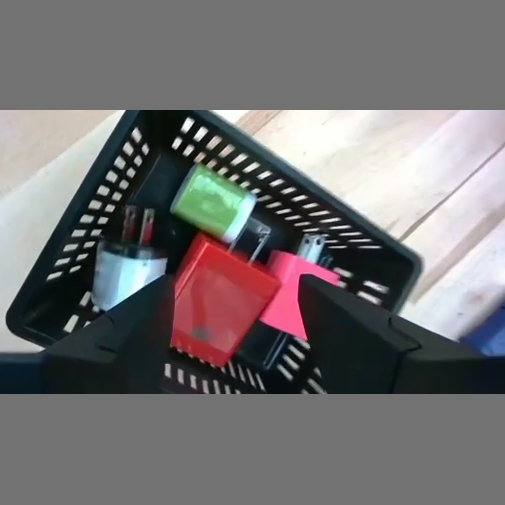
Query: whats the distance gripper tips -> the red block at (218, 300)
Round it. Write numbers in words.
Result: Five centimetres
